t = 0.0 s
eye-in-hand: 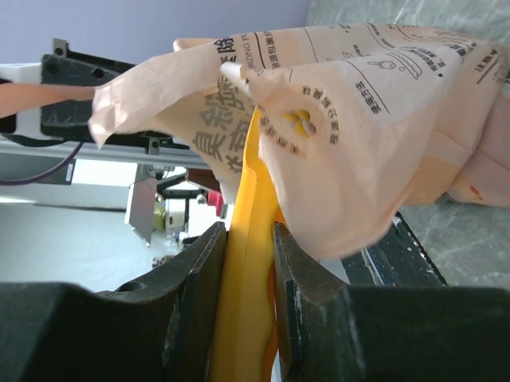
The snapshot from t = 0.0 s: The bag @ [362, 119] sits 13.3 cm from the camera.
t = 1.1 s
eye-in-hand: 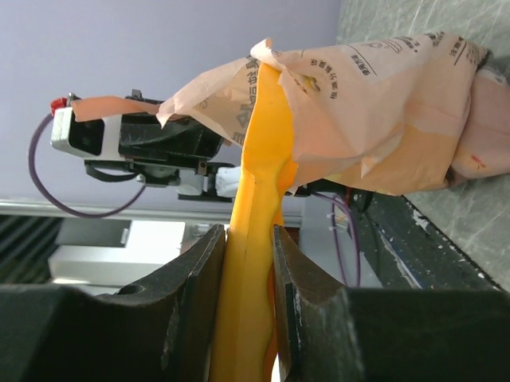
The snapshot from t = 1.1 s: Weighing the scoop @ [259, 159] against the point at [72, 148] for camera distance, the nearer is the scoop @ [259, 159].
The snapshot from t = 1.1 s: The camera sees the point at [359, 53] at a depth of 20.2 cm.
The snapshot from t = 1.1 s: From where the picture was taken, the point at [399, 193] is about 26.6 cm away.
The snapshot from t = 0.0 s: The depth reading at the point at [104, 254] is 274.9 cm.
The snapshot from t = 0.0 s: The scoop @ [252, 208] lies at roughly 13.9 cm from the camera.
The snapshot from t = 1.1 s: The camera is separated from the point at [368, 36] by 51.0 cm.
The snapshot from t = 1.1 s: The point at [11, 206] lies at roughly 79.8 cm from the camera.
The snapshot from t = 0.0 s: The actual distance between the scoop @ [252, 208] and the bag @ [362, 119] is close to 6.1 cm.
